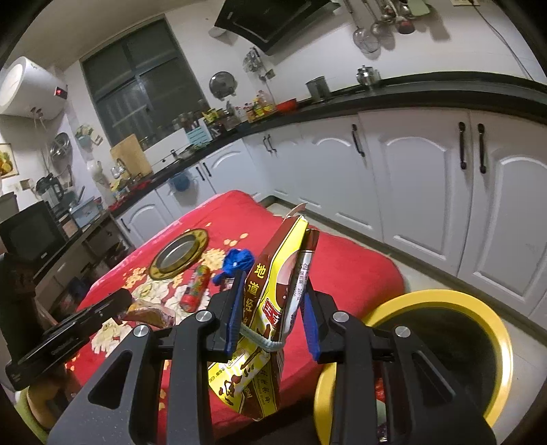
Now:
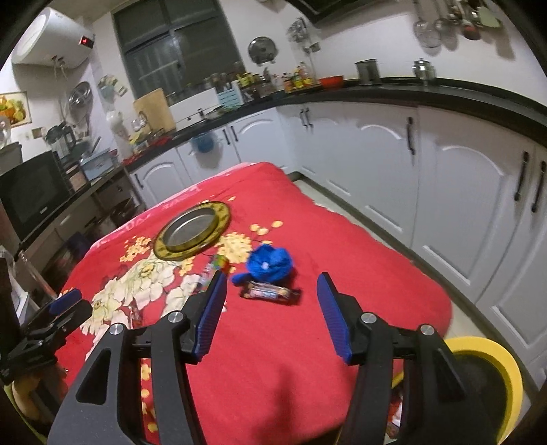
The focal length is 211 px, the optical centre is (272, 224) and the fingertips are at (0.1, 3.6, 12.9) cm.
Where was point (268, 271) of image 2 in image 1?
[237, 267]
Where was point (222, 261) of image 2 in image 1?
[203, 268]
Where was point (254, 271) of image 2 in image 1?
[227, 269]
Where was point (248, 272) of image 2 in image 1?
[223, 272]
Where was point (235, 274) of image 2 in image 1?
[214, 277]
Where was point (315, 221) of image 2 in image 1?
[273, 227]
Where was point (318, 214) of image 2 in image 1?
[277, 221]
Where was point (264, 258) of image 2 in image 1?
[233, 260]
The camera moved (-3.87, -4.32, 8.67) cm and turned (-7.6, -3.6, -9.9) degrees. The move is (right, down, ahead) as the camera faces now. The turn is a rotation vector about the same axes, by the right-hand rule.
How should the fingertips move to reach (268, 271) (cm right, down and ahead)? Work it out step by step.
Match in image 1: (237, 267)
Lens distortion: small
Corrected for the turn = (237, 267) rotated by (7.6, 3.6, 9.9) degrees = (247, 233)
Shift in y = 233 - 271 = -38 px
Pixels from centre = 233 - 224 = 9 px
Depth = (focal length * move down - pixels from centre * move ahead) / shift = (211 * (-4.32) - 9 * 8.67) / (-38) = (-911.52 - 78.03) / (-38) = -989.55 / (-38) = 26.0 cm
Right of the camera = (x - centre x) * depth / focal length = (268 - 272) * 26.0 / 211 = -0.5 cm
Down from the camera = (y - centre y) * depth / focal length = (271 - 224) * 26.0 / 211 = 5.8 cm
Offset = (right, down, depth) - fingertips = (-0.5, 5.8, 26.0) - (0.1, 3.6, 12.9) = (-0.6, 2.2, 13.1) cm
Between the fingers? no
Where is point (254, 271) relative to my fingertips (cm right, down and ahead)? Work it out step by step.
Match in image 1: (227, 269)
Lens distortion: small
Corrected for the turn = (227, 269) rotated by (7.6, 3.6, 9.9) degrees = (237, 233)
Shift in y = 233 - 271 = -38 px
Pixels from centre = 233 - 224 = 9 px
Depth = (focal length * move down - pixels from centre * move ahead) / shift = (211 * (-4.32) - 9 * 8.67) / (-38) = (-911.52 - 78.03) / (-38) = -989.55 / (-38) = 26.0 cm
Right of the camera = (x - centre x) * depth / focal length = (254 - 272) * 26.0 / 211 = -2.2 cm
Down from the camera = (y - centre y) * depth / focal length = (271 - 224) * 26.0 / 211 = 5.8 cm
Offset = (right, down, depth) - fingertips = (-2.2, 5.8, 26.0) - (0.1, 3.6, 12.9) = (-2.3, 2.2, 13.1) cm
Between the fingers? no
